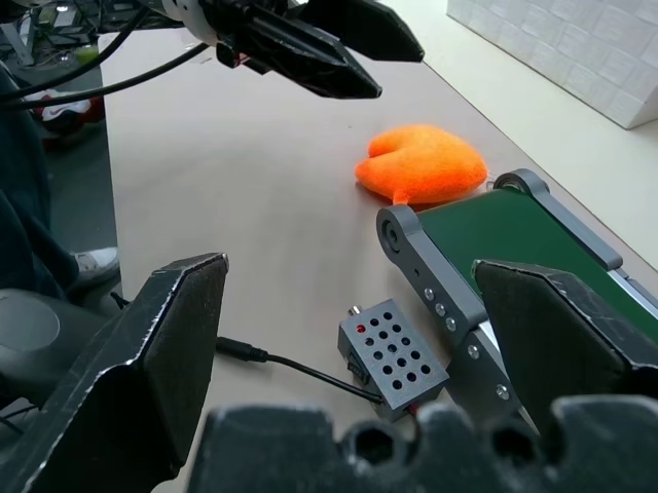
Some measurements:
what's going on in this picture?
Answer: a robot's black gripper is over a light tabletop with a small conveyor belt, a gray box with holes in it and an orange plush, while another gripper hangs at the top.
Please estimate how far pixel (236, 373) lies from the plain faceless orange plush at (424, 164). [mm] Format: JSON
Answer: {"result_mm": 207}
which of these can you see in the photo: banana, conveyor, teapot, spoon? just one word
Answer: conveyor
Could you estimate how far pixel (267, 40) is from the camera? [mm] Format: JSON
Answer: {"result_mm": 210}
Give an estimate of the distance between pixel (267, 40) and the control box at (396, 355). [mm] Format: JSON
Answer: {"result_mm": 182}
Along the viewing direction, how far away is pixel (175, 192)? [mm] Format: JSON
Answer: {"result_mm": 347}
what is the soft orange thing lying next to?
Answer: it's lying next to the end of the green conveyor belt.
